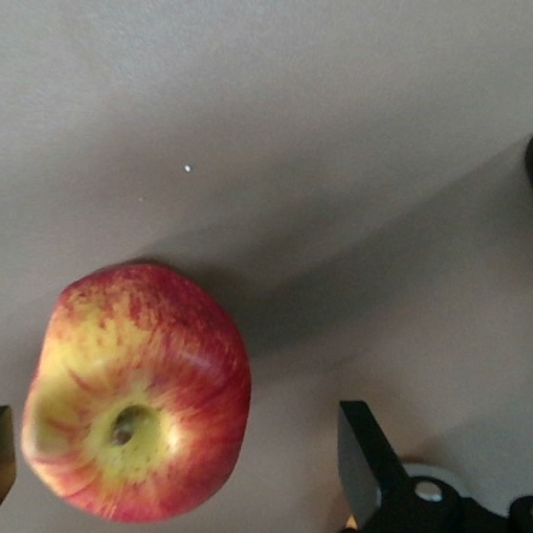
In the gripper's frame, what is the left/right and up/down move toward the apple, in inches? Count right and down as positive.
-0.4, -0.5
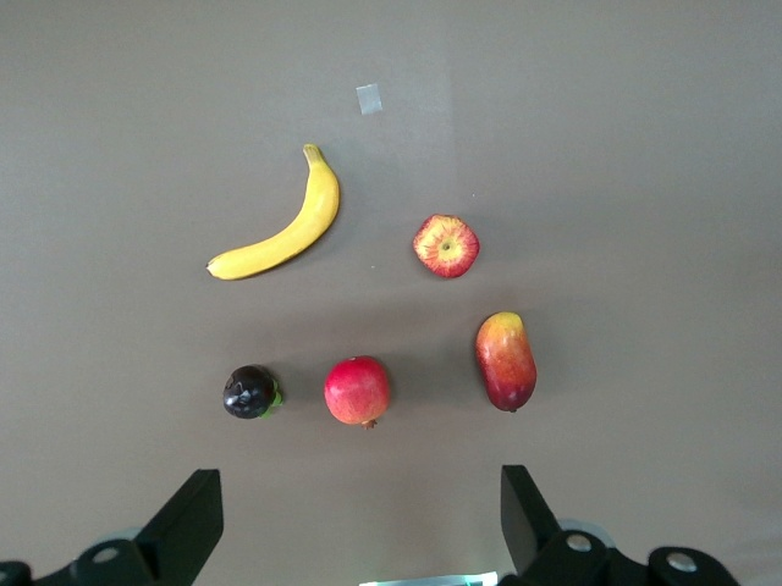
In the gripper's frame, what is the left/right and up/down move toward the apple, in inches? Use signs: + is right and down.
+2.6, -3.5
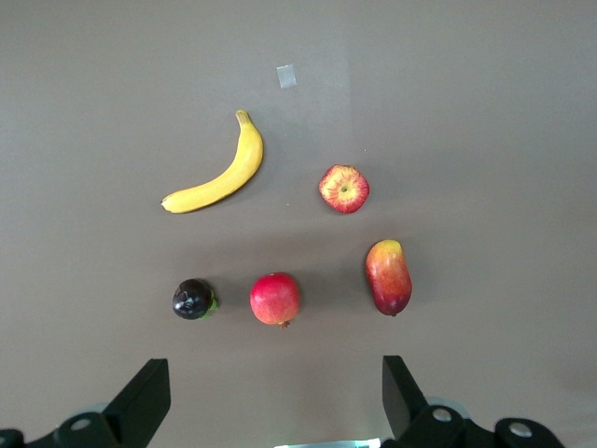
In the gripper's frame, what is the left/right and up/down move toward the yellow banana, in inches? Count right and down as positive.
-4.1, -4.1
